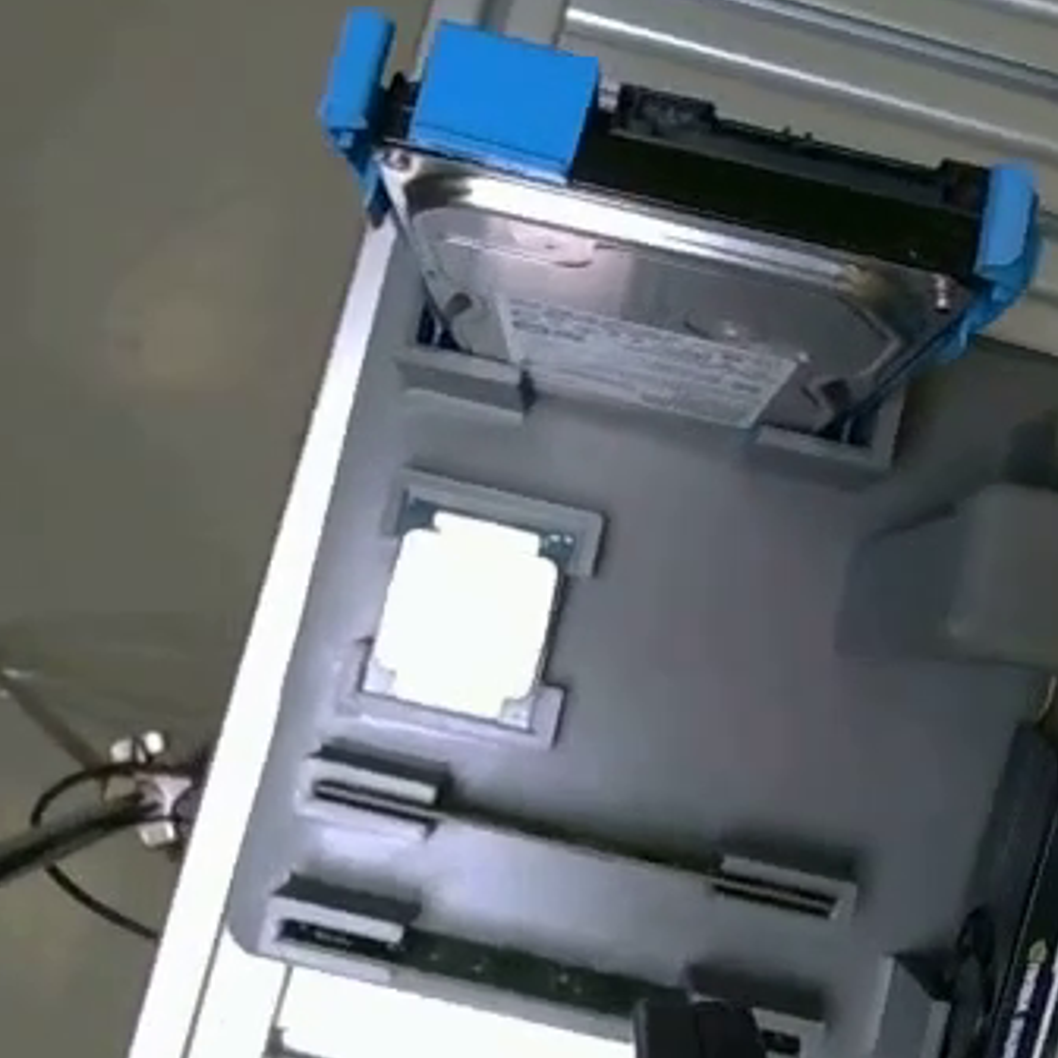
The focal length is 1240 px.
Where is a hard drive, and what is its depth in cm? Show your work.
Position in the image: (637, 247)
Opposite edges: (362, 173), (978, 330)
Apparent span = √((978 - 362)² + (330 - 173)²) = 636 px
Actual span ≈ 11.0 cm
Depth = focal length · actual span / apparent span = 1240 · 11.0 / 636 = 21.4 cm
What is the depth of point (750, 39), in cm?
35.6
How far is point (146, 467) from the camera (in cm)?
120.6
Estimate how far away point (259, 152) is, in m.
1.226
